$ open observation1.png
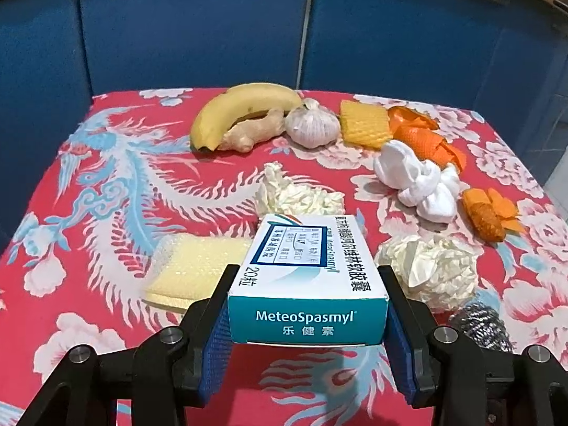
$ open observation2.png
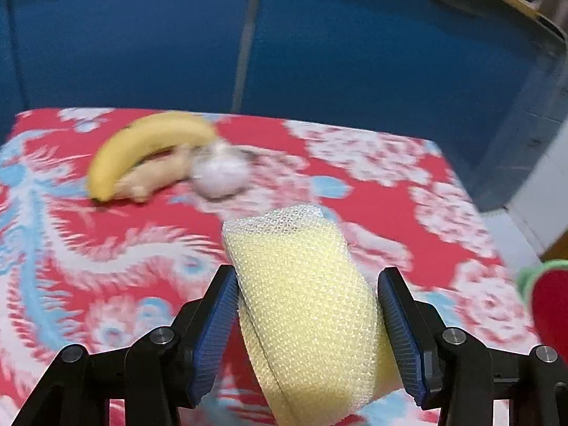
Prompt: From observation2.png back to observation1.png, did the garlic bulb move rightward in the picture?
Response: Yes

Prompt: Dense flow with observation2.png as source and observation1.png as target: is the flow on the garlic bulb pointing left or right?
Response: Right

